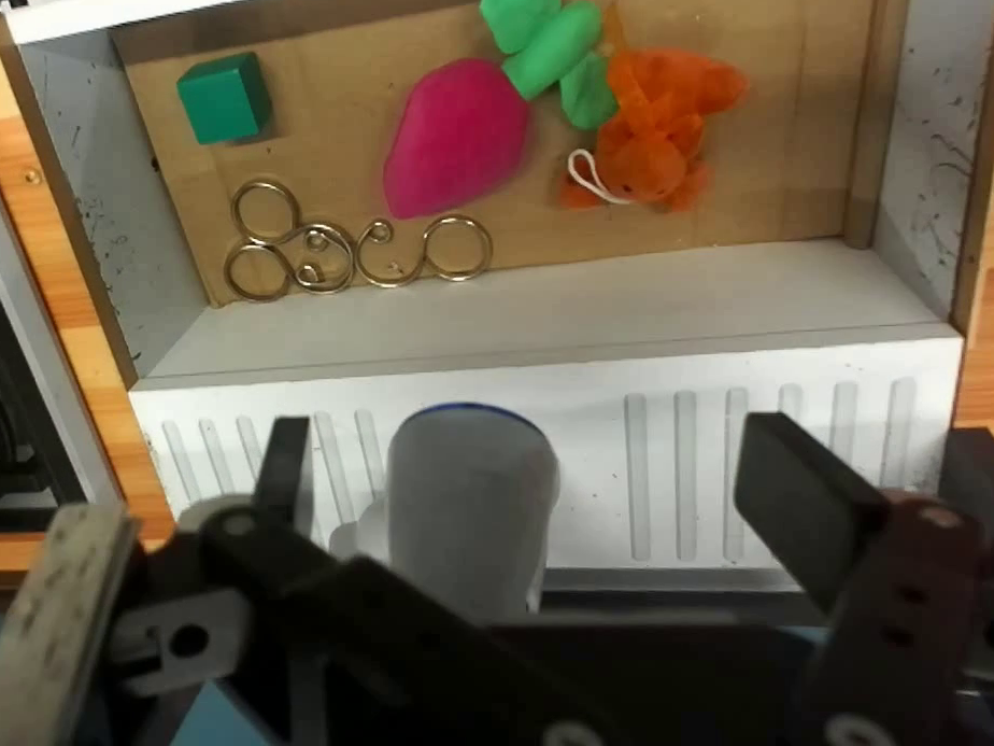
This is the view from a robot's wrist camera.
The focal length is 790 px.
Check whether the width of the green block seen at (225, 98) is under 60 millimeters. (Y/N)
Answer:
Y
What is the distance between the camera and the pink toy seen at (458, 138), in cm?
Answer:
about 33.6 centimeters
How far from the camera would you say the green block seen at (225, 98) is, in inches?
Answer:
about 14.1 inches
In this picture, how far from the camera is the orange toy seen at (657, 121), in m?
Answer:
about 0.320 meters
